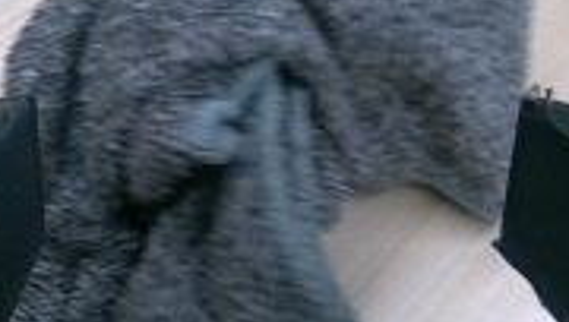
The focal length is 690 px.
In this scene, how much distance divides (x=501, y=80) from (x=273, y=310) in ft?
0.31

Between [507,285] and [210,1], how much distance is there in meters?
0.10

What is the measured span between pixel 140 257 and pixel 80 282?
0.01 m

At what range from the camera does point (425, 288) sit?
0.18 meters

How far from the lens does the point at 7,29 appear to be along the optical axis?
0.637 ft

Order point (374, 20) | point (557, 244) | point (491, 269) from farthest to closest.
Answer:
point (491, 269) > point (374, 20) > point (557, 244)

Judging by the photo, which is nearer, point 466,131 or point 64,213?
point 64,213

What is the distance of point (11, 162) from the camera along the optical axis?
85 millimetres

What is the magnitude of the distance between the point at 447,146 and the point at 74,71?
0.09m

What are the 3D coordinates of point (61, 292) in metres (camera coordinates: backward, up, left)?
(-0.142, -0.027, 0.047)

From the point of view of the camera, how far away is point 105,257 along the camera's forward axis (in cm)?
14.7

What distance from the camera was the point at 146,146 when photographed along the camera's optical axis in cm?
13.0

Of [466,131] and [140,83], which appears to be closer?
[140,83]

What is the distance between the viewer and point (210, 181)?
131mm

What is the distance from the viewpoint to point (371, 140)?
0.570ft

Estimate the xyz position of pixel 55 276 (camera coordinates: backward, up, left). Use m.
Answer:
(-0.145, -0.025, 0.049)

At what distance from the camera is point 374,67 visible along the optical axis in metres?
0.17

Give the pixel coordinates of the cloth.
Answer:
(263, 153)
